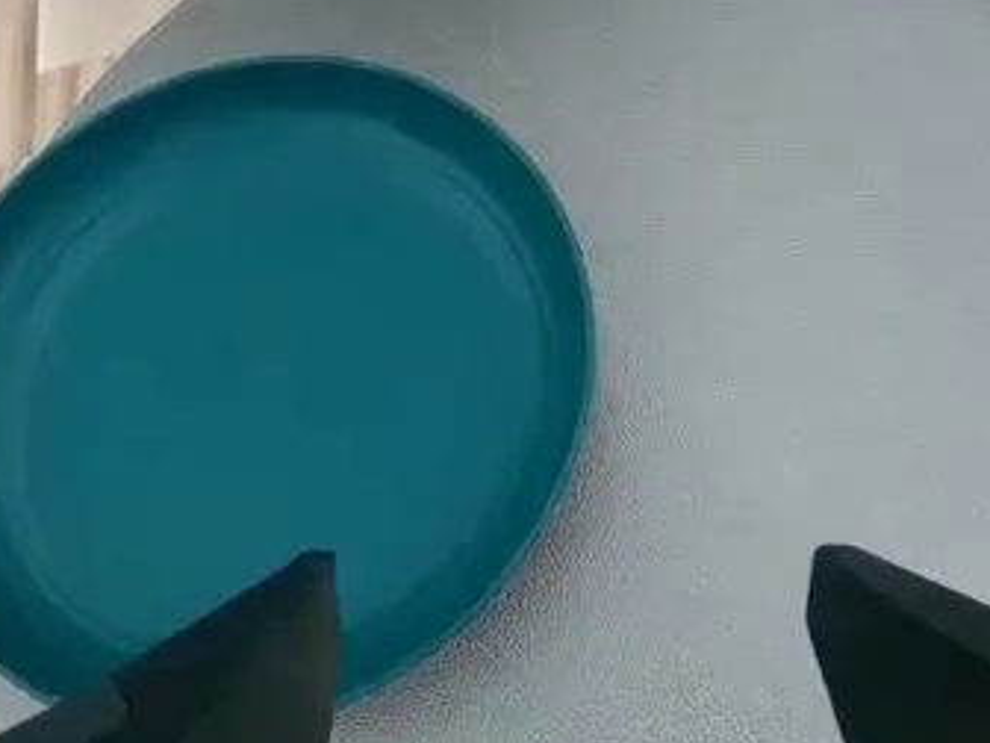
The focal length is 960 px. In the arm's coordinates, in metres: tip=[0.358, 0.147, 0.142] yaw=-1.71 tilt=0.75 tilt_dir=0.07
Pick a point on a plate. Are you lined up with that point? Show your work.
Plate: pixel (251, 367)
Where the gripper would land, going straight down: (635, 700)
Gap right in the picture ≈ -0.107 m
Gap up in the picture ≈ 0.095 m
Picture right, in the arm's axes = (cos(yaw), sin(yaw)) = (cos(-1.71), sin(-1.71)) = (-0.139, -0.990)
Picture up, in the arm's axes = (-sin(yaw), cos(yaw)) = (0.990, -0.139)
Move = gap right × picture right + gap up × picture up = -0.107 × (-0.139, -0.990) + 0.095 × (0.990, -0.139) = (0.109, 0.093) m
Goal = tip + move = (0.358, 0.147) + (0.109, 0.093) = (0.467, 0.240) m
Length of the move = √(0.109² + 0.093²) = 0.143 m
Lined up (within 0.02 m)? 0.143 ≥ 0.02, so no
